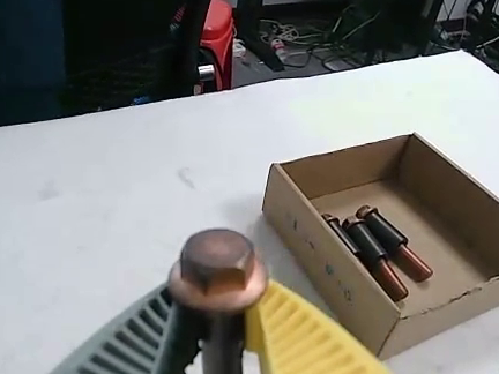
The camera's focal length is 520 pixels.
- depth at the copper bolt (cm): 12
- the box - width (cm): 17
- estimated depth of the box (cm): 35
